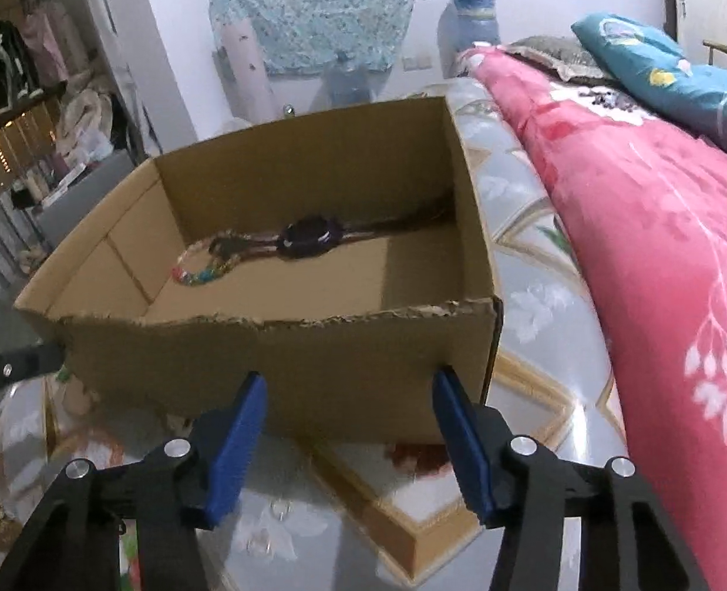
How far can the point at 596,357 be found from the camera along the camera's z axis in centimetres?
19.3

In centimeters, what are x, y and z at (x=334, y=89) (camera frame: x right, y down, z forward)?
(-16.6, -125.5, 194.6)

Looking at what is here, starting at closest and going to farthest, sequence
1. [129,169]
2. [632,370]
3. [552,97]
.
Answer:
[632,370] → [552,97] → [129,169]

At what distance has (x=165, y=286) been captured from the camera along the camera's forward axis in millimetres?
332

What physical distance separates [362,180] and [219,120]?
6.696 ft

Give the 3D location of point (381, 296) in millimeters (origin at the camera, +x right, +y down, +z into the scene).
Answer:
(13, 1, 269)

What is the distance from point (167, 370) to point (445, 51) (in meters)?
2.305

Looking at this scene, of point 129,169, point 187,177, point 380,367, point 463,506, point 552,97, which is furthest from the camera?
point 129,169

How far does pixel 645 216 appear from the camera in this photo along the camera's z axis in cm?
22.8

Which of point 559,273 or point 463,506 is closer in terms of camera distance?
point 463,506

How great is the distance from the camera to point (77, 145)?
1.328m

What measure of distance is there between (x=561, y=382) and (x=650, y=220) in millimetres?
168

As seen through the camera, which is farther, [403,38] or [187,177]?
[403,38]

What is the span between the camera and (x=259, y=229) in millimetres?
356

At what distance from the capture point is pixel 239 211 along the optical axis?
0.344 metres

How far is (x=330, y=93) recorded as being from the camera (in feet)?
6.466

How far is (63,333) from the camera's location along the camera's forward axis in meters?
0.154

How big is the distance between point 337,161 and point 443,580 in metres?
0.313

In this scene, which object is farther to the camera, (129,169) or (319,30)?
(319,30)

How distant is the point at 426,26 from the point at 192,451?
2.317 metres

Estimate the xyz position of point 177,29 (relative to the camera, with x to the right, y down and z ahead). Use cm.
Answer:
(-99.5, -145.0, 137.3)

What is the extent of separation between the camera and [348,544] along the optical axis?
0.153m

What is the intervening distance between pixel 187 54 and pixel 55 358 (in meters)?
2.088
